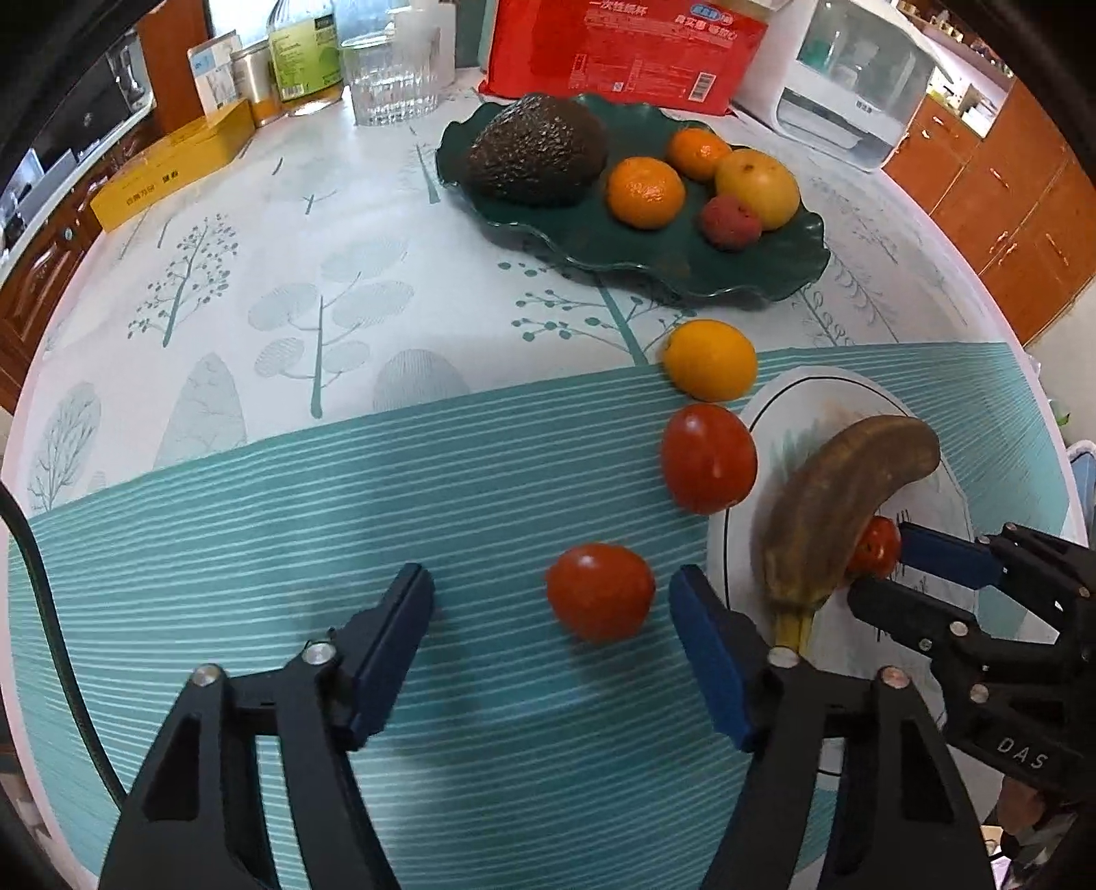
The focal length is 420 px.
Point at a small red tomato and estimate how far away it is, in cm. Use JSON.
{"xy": [599, 592], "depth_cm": 10.5}
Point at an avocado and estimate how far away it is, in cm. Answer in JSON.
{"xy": [538, 150], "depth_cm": 15.5}
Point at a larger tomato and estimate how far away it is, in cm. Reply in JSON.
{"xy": [707, 456], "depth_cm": 12.1}
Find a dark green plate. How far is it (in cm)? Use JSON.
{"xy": [616, 252], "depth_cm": 17.3}
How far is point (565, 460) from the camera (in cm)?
14.3
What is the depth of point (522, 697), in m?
0.11
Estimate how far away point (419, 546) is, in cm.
12.7
